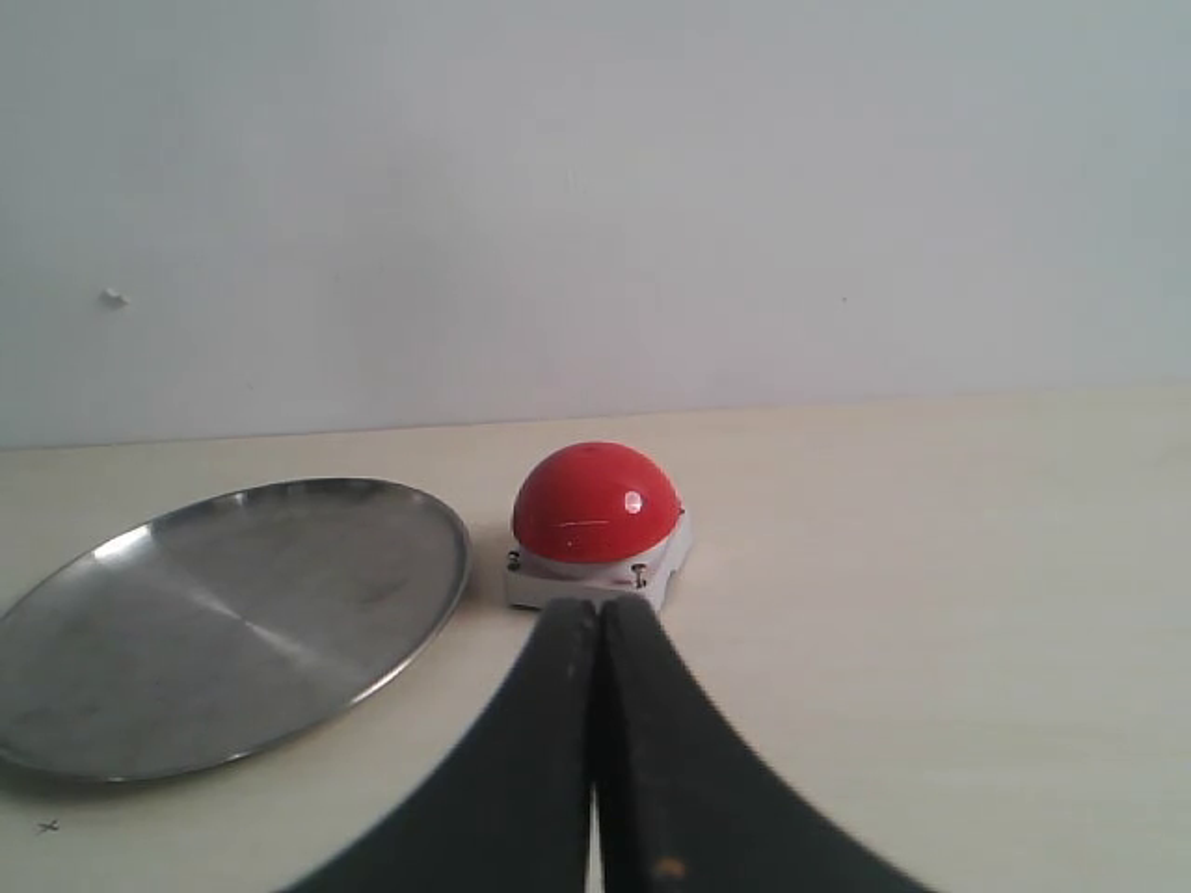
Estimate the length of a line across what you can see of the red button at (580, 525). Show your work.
Real span ≈ 9.8 cm
Edge pixels: (510, 525), (691, 525)
Span in the image = 691 - 510 = 181 px
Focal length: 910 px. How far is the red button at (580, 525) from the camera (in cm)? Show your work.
Distance from the camera = focal length * real span / span in the image = 910 * 9.8 / 181 = 49.3 cm
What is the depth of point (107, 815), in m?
0.39
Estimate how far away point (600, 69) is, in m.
0.60
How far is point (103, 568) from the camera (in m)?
0.55
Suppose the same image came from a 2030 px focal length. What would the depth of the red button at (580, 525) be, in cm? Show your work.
Distance from the camera = focal length * real span / span in the image = 2030 * 9.8 / 181 = 109.9 cm
